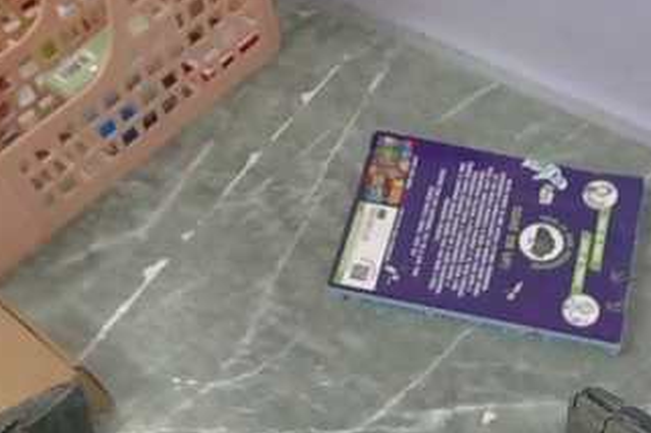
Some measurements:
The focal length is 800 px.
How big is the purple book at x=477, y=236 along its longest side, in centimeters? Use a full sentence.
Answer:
Measured along its longest side, the purple book at x=477, y=236 is about 19.3 cm.
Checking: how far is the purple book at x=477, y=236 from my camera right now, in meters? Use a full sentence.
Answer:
The distance from the camera to the purple book at x=477, y=236 is 0.552 m.
